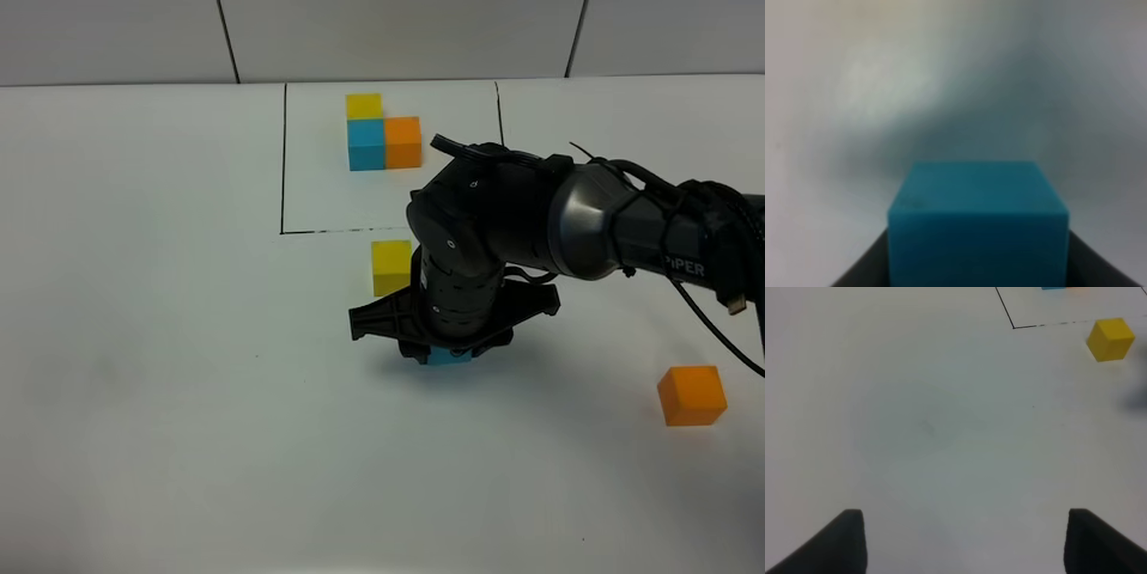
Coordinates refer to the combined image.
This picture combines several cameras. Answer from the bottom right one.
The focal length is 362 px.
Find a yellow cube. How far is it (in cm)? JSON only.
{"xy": [1110, 339], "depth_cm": 44.9}
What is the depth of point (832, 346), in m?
0.485
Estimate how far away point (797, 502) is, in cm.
36.2
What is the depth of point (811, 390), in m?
0.443
